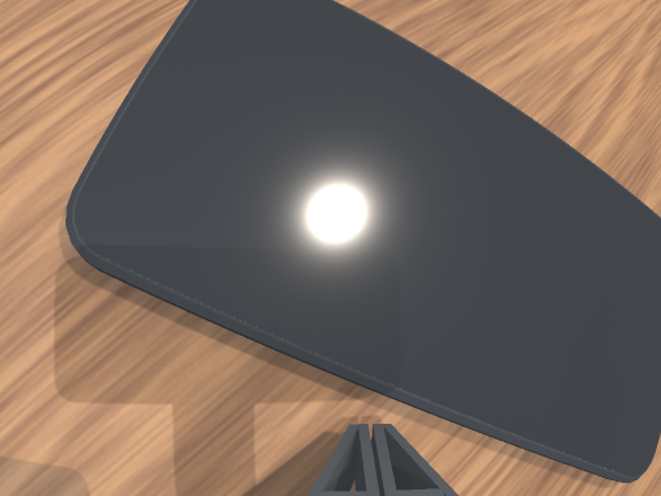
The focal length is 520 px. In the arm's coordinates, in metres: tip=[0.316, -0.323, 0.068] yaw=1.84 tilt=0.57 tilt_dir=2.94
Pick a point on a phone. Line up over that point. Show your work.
Phone: pixel (387, 226)
Where the gripper would land: (357, 445)
Error right in the picture: about 0.002 m
Error up in the picture: about 0.043 m
Picture right, in the arm's axes = (cos(yaw), sin(yaw)) = (cos(1.84), sin(1.84)) = (-0.266, 0.964)
Picture up, in the arm's axes = (-sin(yaw), cos(yaw)) = (-0.964, -0.266)
Move = error right * picture right + error up * picture up = 0.002 * (-0.266, 0.964) + 0.043 * (-0.964, -0.266) = (-0.042, -0.010) m
Target = tip + move = (0.316, -0.323) + (-0.042, -0.010) = (0.274, -0.333) m
Length of the move = sqrt((-0.042)^2 + (-0.010)^2) = 0.043 m
Already lined up (within 0.02 m)? 0.043 >= 0.02, so no
